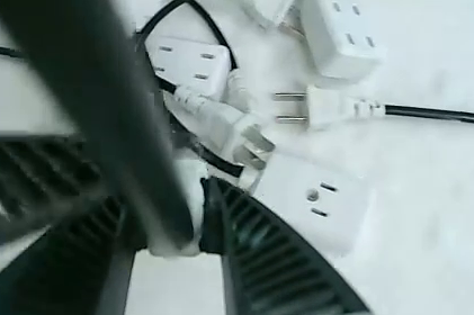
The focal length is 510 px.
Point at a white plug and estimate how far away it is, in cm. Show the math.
Location: (323, 201)
Endpoints: (256, 183), (362, 223)
Apparent size = √((362 − 256)² + (223 − 183)²) = 113 px
Actual size ≈ 4.5 cm
Distance = focal length × actual size / apparent size = 510 × 4.5 / 113 = 20.3 cm
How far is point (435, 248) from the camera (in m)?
0.220
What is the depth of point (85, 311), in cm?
8.4
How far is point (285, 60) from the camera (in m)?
0.261
